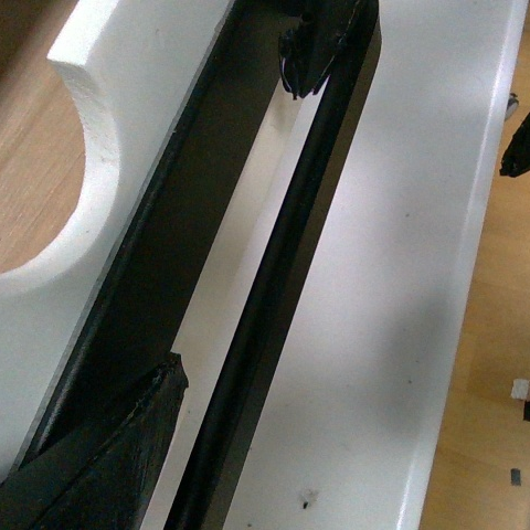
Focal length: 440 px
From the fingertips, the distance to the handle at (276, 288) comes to 25 millimetres.
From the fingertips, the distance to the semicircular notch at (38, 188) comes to 168 millimetres.
